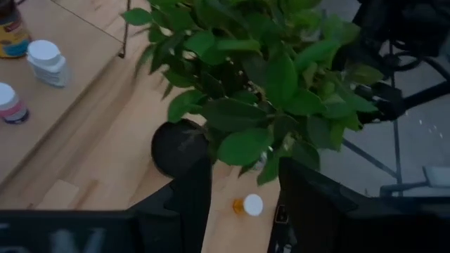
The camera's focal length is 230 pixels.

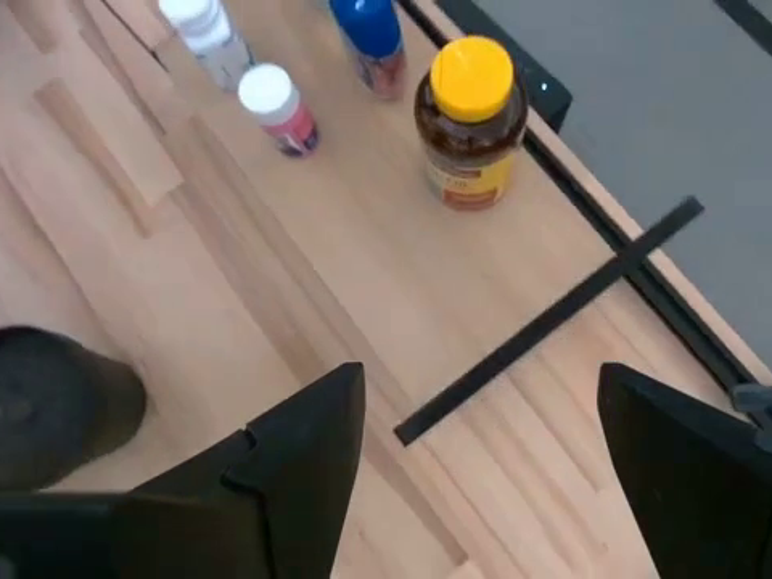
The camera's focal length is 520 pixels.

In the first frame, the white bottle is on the left.
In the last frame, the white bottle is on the left.
